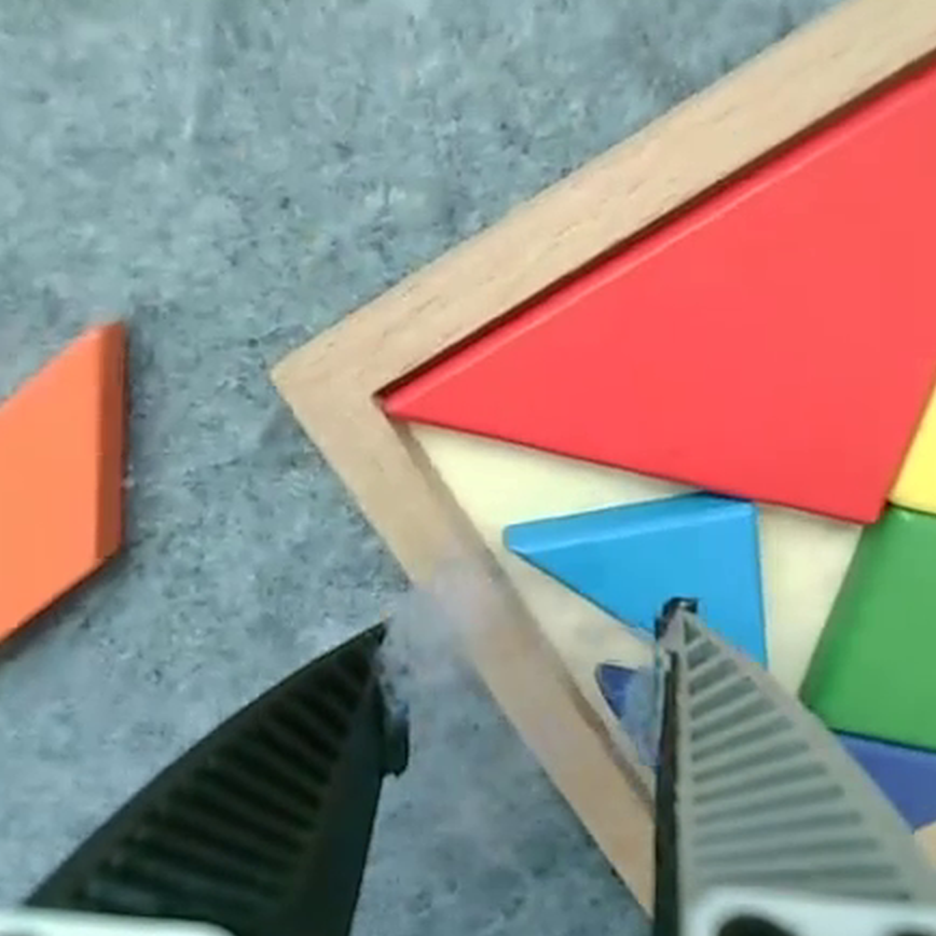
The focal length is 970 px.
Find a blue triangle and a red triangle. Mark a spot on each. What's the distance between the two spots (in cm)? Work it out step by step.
Blue triangle: at (665, 568), depth ≈ 13.4 cm
Red triangle: at (747, 315), depth ≈ 12.1 cm
Offset in the image plane ≈ 3.3 cm
Depth offset = 13.4 - 12.1 = 1.3 cm
Total distance = sqrt(offset in the image plane^2 + depth offset^2) = sqrt(3.3^2 + 1.3^2) = 3.5 cm
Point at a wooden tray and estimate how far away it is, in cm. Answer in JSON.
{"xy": [488, 298], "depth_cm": 12.2}
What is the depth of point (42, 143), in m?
0.126
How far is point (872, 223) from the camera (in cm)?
11.7
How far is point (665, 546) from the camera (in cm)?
13.3
